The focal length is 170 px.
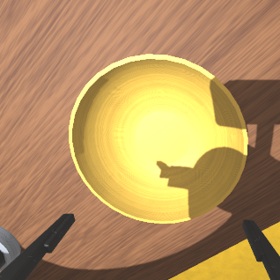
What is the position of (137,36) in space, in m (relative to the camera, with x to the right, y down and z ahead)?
(0.001, -0.097, 0.172)

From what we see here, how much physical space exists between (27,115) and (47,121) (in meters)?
0.02

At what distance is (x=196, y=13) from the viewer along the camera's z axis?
15.2cm

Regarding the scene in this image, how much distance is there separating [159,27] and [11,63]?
0.16 m

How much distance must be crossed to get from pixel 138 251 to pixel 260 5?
333 millimetres

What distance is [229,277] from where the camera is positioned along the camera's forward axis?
1061 millimetres

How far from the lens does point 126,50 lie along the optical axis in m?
0.18

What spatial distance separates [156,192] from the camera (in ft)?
0.64

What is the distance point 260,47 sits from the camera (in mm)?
144

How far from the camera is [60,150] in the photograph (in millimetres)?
236

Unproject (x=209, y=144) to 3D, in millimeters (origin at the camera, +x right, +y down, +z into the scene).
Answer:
(76, 6, 172)

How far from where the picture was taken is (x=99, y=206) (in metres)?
0.25

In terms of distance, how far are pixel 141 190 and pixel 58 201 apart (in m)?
0.14

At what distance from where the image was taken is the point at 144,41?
171 mm

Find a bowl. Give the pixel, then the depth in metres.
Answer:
(158, 138), 0.193 metres
